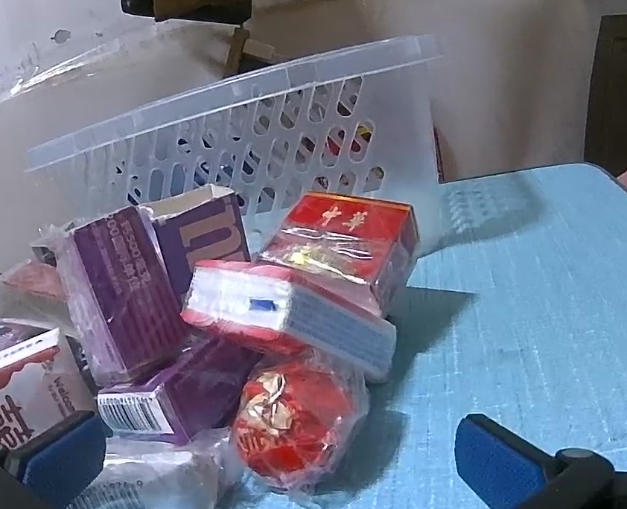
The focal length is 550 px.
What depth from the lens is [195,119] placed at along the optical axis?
0.302 meters

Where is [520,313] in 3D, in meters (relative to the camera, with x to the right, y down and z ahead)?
(0.099, 0.027, 0.249)

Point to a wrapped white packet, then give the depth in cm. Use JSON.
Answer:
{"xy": [148, 488], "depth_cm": 17.4}

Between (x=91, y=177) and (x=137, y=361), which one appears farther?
(x=91, y=177)

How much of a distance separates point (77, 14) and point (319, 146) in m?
0.918

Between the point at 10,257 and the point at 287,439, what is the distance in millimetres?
1123

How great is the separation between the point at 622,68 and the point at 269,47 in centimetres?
77.4

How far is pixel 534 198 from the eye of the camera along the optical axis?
14.96 inches

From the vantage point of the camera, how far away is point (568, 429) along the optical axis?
0.173m

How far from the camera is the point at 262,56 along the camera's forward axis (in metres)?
1.032

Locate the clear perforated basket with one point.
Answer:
(245, 139)

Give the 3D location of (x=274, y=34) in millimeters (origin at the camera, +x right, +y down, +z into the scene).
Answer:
(-75, -445, 1056)

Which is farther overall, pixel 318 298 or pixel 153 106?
pixel 153 106

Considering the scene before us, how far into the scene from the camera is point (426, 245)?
1.100 ft

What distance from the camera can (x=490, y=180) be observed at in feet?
1.465

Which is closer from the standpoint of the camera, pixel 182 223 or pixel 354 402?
pixel 354 402

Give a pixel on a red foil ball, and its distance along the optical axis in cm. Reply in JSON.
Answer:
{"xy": [290, 422], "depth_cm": 17.3}

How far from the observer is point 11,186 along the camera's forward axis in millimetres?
1040

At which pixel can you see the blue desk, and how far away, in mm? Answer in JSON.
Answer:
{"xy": [625, 355], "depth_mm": 200}

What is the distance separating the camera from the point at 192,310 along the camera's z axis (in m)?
0.209

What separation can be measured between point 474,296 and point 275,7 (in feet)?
3.078
